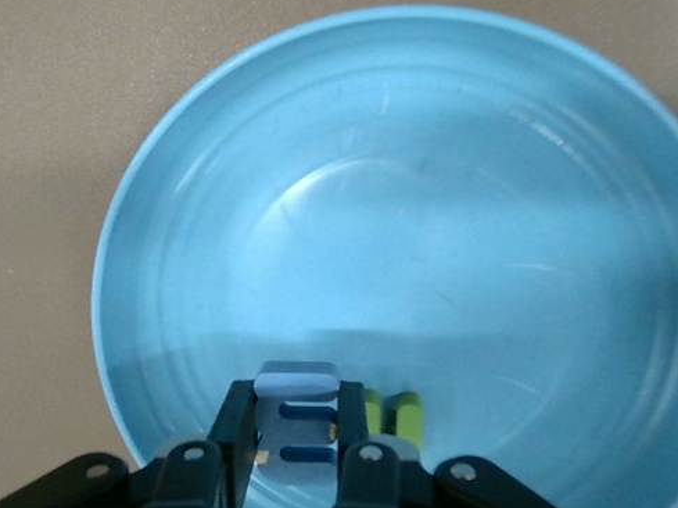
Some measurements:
1. What's the camera depth reading for the blue plate at pixel (x=436, y=210)? No need to be exact.
In this image, the depth of the blue plate at pixel (x=436, y=210) is roughly 0.18 meters.
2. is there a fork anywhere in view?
no, there's no fork in view.
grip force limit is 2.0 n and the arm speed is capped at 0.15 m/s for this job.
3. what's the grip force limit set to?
the grip force limit is 2.0 n.
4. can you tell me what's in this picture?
a big round light blue plate sits on a tan surface, with a black and grey gripper and a bit of something bright green near the bottom edge.
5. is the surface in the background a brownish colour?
yes, the surface is a tan brown.
